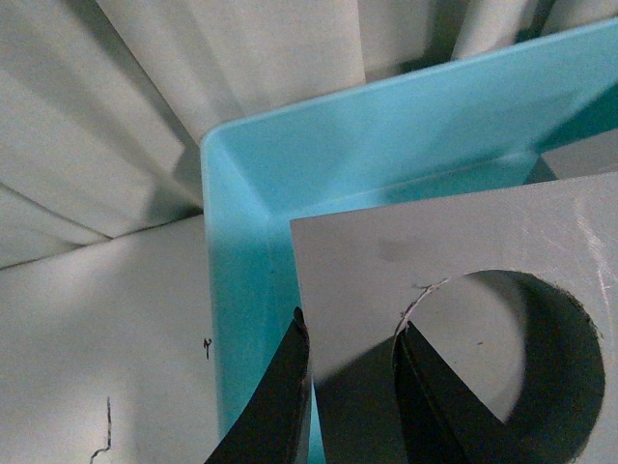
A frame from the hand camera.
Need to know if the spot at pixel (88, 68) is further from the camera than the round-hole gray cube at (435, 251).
yes
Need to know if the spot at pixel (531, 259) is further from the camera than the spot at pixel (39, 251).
no
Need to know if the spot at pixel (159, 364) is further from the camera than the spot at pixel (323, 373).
yes
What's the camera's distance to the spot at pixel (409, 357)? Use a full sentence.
The spot at pixel (409, 357) lies at roughly 8.2 cm from the camera.
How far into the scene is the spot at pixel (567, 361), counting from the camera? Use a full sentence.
From the viewpoint of this photo, the spot at pixel (567, 361) is 9.9 cm away.
